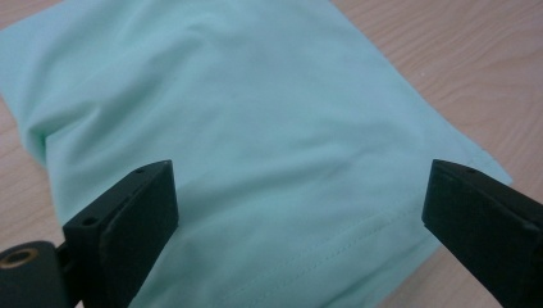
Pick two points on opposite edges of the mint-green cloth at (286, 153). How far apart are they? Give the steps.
True span ≈ 21.8 cm
Opposite edges: (31, 153), (486, 153)
Span in pixels = 486 - 31 = 455 px
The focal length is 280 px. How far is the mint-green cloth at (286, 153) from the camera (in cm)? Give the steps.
Distance from the camera = focal length · true span / span in pixels = 280 · 21.8 / 455 = 13.4 cm
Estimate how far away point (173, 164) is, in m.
0.126
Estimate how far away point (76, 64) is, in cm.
14.3
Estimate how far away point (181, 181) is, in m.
0.122
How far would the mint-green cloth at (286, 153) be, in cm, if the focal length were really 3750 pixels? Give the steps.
Distance from the camera = focal length · true span / span in pixels = 3750 · 21.8 / 455 = 179.7 cm
